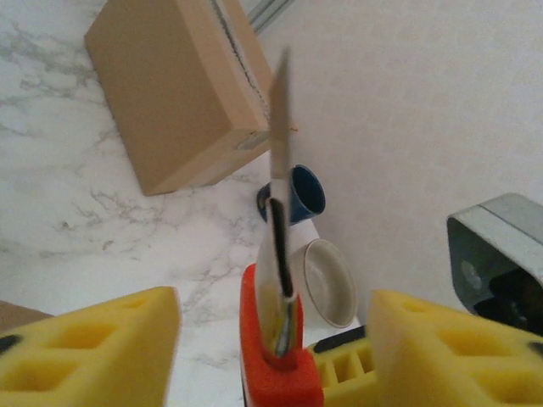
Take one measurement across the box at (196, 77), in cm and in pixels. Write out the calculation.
Real span ≈ 20.4 cm
Opposite edges: (112, 110), (262, 52)
Span in the image = sqrt((262 - 112)^2 + (110 - 52)^2) = 161 px
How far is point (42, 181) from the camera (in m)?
0.33
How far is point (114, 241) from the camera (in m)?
0.36
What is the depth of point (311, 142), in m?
0.73
